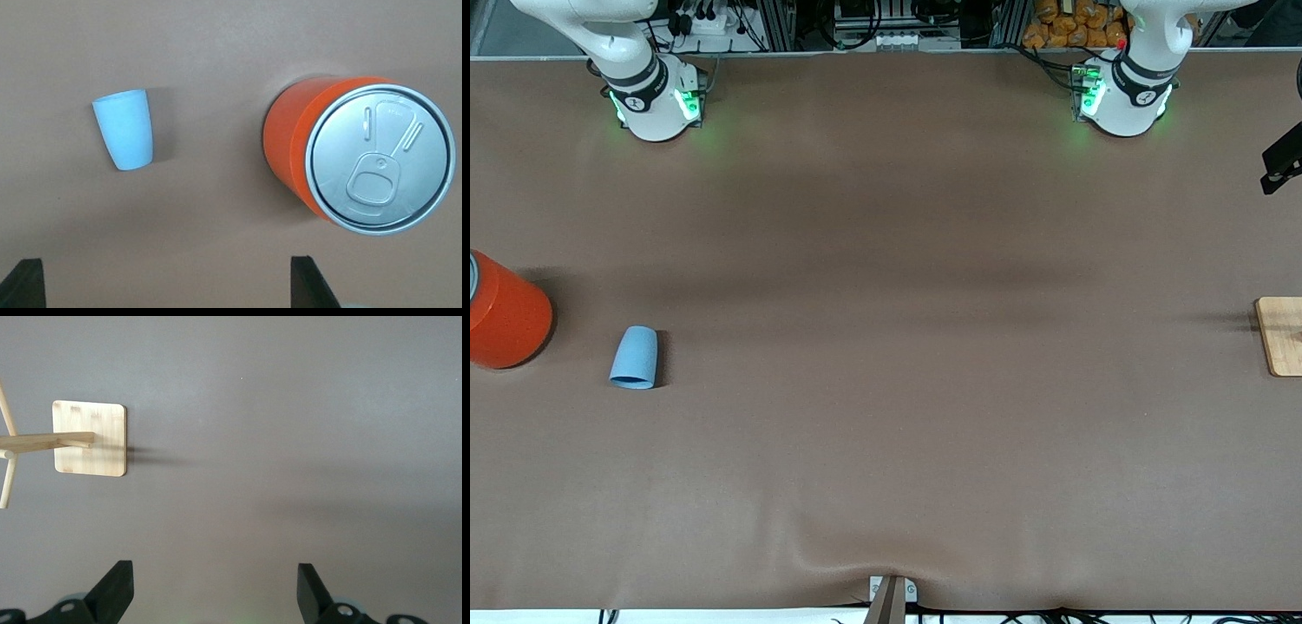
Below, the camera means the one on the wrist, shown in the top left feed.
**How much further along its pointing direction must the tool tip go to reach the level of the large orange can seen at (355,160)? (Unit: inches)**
~11.2 in

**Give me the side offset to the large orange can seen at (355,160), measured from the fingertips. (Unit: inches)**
right by 7.3 in

